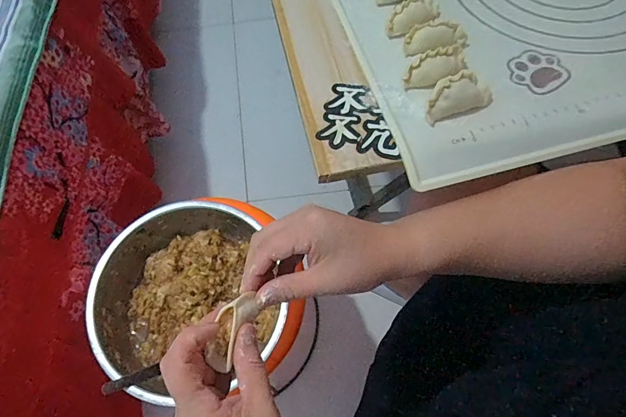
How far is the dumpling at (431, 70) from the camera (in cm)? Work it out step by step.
Opposite edges: (403, 80), (466, 64)
Real size ≈ 5.9 cm
Size in pixels = sqrt((466 - 403)^2 + (80 - 64)^2) = 65 px
Focal length ≈ 380 px
Distance = focal length * real size / size in pixels = 380 * 5.9 / 65 = 34.5 cm
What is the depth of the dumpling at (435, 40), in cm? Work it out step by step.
Opposite edges: (403, 49), (465, 34)
Real size ≈ 6.0 cm
Size in pixels = sqrt((465 - 403)^2 + (49 - 34)^2) = 64 px
Distance = focal length * real size / size in pixels = 380 * 6.0 / 64 = 35.6 cm
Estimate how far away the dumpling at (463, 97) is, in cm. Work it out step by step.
Opposite edges: (426, 115), (490, 91)
Real size ≈ 5.9 cm
Size in pixels = sqrt((490 - 426)^2 + (115 - 91)^2) = 68 px
Distance = focal length * real size / size in pixels = 380 * 5.9 / 68 = 33.0 cm
